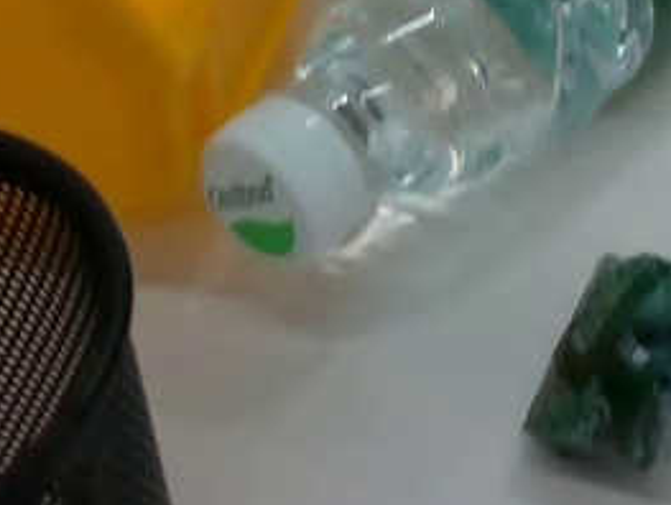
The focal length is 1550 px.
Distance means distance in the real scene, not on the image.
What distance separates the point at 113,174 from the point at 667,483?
12.3cm

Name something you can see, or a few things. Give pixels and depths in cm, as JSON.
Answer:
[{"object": "bottle", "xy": [534, 29], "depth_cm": 32.1}, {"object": "green plastic wad", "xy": [644, 353], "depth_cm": 27.4}]

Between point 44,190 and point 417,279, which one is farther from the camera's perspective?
point 417,279

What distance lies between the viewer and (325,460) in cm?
29.5

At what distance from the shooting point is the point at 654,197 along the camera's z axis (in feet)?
1.126

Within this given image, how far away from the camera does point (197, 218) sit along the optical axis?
350 millimetres

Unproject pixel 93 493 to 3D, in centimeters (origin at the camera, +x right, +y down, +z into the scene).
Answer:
(-2.8, 2.8, 17.9)

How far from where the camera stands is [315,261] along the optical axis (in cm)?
30.5

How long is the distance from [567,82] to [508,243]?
3.6 centimetres

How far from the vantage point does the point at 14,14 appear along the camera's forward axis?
0.298 m

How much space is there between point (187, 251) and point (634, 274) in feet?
0.349

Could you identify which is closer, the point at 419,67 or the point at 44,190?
the point at 44,190

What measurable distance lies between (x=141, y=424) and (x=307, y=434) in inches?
4.28

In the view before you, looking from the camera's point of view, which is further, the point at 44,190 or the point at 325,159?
the point at 325,159

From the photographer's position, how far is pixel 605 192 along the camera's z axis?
1.133 ft

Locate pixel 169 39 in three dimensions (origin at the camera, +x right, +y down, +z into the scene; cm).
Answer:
(-3.1, -4.1, 29.3)

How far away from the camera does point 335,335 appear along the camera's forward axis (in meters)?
0.319

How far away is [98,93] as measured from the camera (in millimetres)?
305
